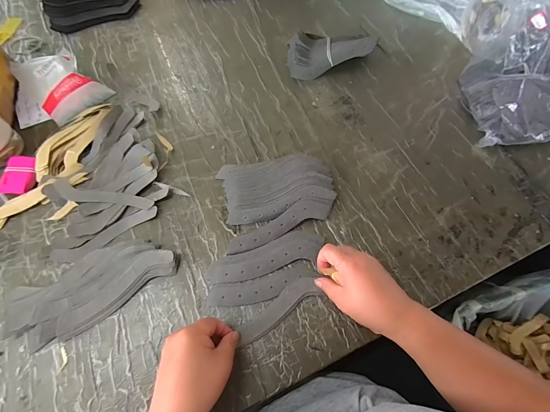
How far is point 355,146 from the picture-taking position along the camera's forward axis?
19.82 inches

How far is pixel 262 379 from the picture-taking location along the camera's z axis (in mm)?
348

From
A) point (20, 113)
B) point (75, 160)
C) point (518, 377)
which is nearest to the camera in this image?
point (518, 377)

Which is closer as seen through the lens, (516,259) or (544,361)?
(516,259)

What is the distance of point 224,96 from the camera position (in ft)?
1.814

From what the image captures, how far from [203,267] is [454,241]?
37.9 cm

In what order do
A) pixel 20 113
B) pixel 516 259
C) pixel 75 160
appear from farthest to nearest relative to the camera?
1. pixel 20 113
2. pixel 75 160
3. pixel 516 259

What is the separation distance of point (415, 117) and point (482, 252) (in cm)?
26.8

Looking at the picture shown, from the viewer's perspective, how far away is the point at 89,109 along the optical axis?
49.8 cm

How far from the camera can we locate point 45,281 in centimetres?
39.0

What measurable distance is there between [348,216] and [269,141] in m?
0.195

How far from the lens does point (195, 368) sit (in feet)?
0.941

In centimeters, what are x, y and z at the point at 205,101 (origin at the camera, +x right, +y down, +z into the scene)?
(-13.7, -20.6, 54.6)

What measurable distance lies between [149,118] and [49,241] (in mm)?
265

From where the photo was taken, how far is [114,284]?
37.9 cm

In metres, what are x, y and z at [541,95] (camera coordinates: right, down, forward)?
(0.426, -0.177, 0.454)

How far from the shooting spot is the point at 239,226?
435 mm

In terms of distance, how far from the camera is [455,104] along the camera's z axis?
547 millimetres

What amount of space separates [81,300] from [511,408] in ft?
1.630

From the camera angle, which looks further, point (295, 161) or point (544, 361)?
point (544, 361)

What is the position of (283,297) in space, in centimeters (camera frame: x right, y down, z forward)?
(1.1, 12.6, 38.4)

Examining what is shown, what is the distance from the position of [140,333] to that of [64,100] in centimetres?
44.1
